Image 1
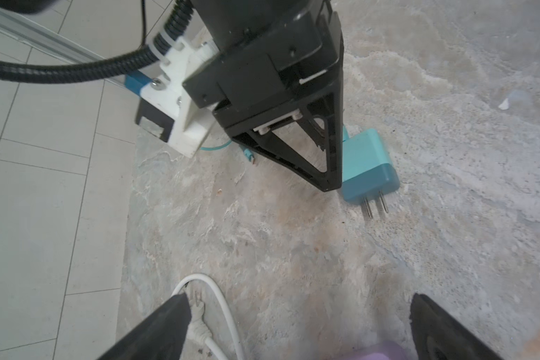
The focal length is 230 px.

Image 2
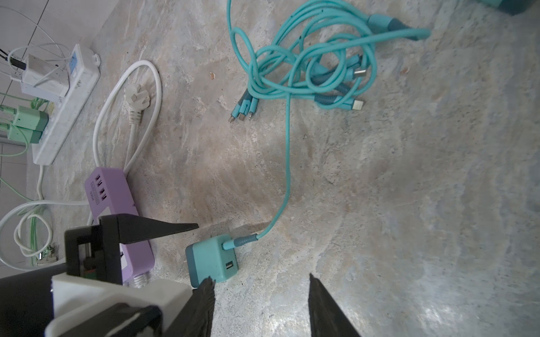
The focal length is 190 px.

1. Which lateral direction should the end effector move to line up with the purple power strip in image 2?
left
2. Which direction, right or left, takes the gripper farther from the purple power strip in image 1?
left
